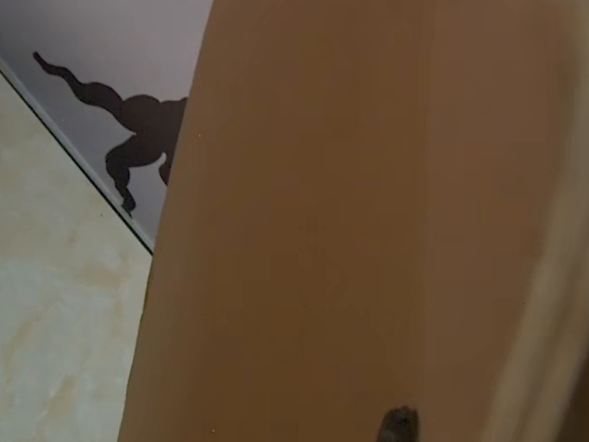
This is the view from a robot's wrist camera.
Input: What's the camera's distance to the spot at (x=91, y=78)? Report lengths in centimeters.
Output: Looks like 64.7 centimeters.
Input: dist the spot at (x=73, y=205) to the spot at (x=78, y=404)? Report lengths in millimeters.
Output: I'd say 166 millimeters.
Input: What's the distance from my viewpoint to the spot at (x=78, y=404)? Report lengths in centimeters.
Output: It's roughly 51.8 centimeters from the lens.
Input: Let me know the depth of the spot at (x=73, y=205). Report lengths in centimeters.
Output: 59.1 centimeters from the camera.
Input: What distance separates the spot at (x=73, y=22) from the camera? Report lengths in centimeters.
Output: The spot at (x=73, y=22) sits about 61.8 centimeters away.
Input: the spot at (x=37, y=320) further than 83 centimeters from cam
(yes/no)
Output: No.
